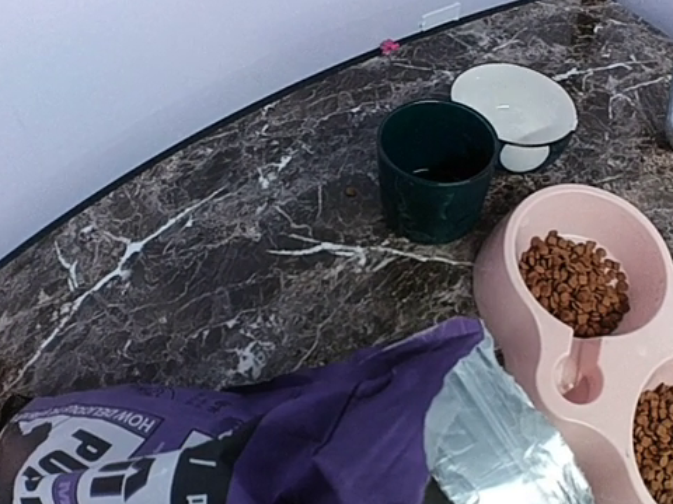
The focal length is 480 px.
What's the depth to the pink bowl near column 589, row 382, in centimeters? 28.9 cm
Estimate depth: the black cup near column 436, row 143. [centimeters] 38.0 cm
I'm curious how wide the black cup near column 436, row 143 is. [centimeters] 8.0 cm
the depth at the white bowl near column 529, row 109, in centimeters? 40.7 cm
